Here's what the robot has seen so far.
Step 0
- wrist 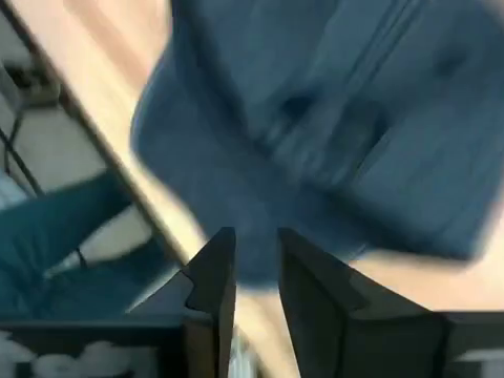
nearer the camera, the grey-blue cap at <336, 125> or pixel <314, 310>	Pixel <314, 310>.
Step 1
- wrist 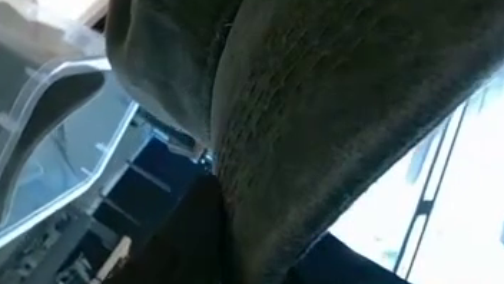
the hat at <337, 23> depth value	8 cm.
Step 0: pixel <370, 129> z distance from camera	21 cm.
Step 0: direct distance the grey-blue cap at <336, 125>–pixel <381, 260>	10 cm.
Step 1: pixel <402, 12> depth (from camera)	8 cm.
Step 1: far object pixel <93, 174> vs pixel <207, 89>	Pixel <93, 174>.
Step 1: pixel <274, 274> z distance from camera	7 cm.
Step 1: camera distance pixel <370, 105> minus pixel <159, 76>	-5 cm.
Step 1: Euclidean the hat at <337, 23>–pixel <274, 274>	4 cm.
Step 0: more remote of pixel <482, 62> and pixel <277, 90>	Pixel <277, 90>.
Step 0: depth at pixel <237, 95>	24 cm.
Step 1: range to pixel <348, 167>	8 cm.
